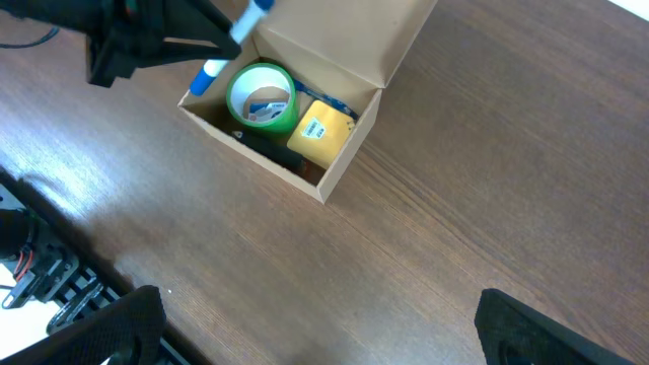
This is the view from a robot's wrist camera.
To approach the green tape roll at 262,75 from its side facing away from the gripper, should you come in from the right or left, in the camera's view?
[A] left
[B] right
[A]
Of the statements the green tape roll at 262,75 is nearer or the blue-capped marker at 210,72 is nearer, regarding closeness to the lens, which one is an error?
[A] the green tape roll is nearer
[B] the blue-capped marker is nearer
[A]
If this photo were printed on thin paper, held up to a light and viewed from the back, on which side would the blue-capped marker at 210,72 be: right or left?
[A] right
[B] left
[A]
